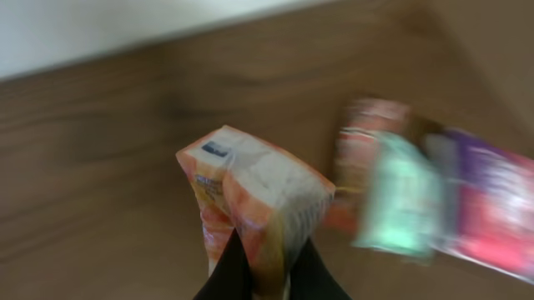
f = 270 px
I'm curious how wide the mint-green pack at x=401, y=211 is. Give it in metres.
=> ~0.074 m
